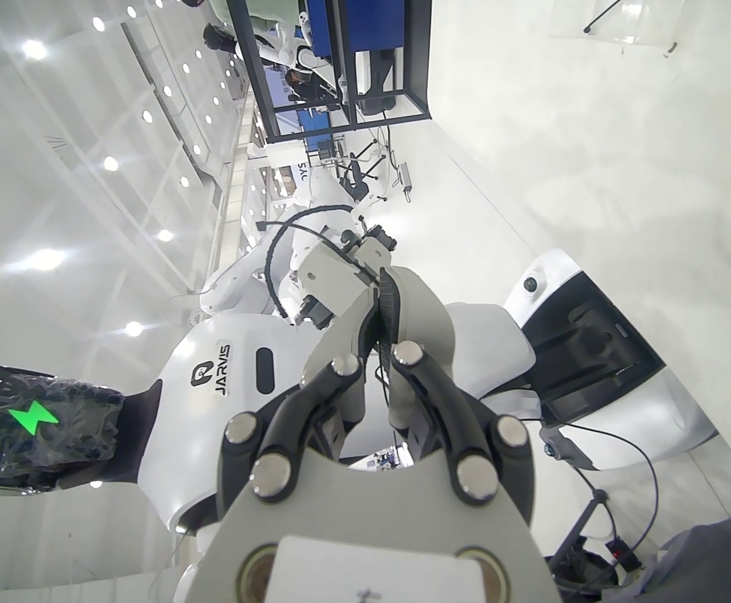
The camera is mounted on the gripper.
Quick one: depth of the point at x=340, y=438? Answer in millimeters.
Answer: Around 92 mm.
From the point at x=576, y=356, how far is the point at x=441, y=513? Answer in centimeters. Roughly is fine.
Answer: Straight line: 97 cm.
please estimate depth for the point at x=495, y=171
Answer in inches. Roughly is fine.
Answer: It's 16 in away.
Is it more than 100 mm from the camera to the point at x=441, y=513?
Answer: No.
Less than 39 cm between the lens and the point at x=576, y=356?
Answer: No.
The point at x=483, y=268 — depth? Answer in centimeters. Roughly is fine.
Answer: Close to 173 cm.
